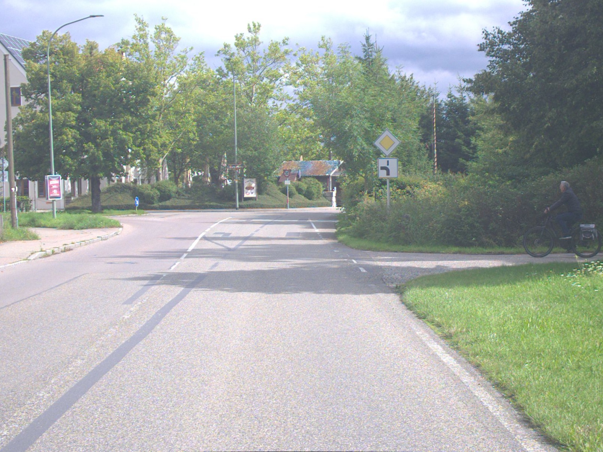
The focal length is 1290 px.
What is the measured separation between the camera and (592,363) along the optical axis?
37.2 feet

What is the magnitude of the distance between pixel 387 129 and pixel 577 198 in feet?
51.0

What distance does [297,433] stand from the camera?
27.5 feet

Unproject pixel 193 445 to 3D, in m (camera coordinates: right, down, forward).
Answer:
(-0.67, 1.36, 8.04)

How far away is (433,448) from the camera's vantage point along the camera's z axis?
26.0ft

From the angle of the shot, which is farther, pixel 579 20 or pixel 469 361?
pixel 579 20

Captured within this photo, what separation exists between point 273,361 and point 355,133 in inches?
1275

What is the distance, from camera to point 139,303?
18546 mm

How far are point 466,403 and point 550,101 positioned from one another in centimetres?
1454

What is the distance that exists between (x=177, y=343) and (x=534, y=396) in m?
5.19

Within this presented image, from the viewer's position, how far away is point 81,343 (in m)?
13.7

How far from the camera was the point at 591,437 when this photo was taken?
25.6 feet

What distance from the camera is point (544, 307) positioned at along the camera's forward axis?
16068 millimetres

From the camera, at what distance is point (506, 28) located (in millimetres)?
23828

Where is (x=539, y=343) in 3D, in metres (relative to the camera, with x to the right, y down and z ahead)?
(2.33, 1.14, 12.63)

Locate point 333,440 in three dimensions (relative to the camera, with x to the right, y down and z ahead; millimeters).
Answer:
(204, 1350, 8169)

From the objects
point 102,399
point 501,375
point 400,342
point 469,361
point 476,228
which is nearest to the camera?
point 102,399

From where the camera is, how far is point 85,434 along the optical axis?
27.5 feet

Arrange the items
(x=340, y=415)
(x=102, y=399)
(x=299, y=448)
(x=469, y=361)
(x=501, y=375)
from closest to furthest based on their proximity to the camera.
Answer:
(x=299, y=448)
(x=340, y=415)
(x=102, y=399)
(x=501, y=375)
(x=469, y=361)

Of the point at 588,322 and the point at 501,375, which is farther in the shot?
the point at 588,322

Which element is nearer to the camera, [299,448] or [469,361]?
[299,448]

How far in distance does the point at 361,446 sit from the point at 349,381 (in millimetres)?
2916

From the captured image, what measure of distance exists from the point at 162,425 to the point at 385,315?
8225 mm
